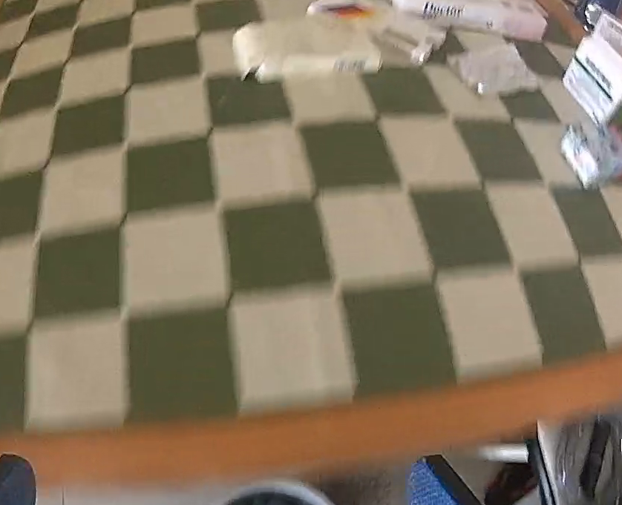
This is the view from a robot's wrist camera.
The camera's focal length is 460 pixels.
Seen from the camera, of the spot at <326, 464> and the spot at <233, 251> the further one is the spot at <233, 251>.
Between the spot at <97, 197> and the spot at <107, 33>, the one that comes first in depth is the spot at <97, 197>.
Weighing the spot at <505, 56> against the spot at <120, 219> for camera distance, the nearer is the spot at <120, 219>.
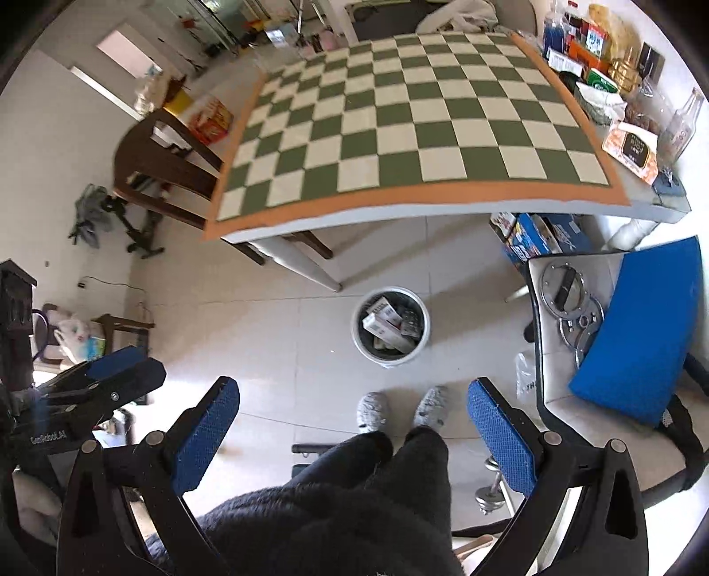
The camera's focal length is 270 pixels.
Seen from the camera, of the spot at <240, 111> and the spot at <399, 124> the further one is the spot at <240, 111>.
Between the spot at <426, 194> and the spot at <161, 339>, the one that comes first in depth is the spot at <426, 194>.
Weighing the spot at <199, 135> against the spot at <403, 153> for camera distance, the nearer is the spot at <403, 153>.
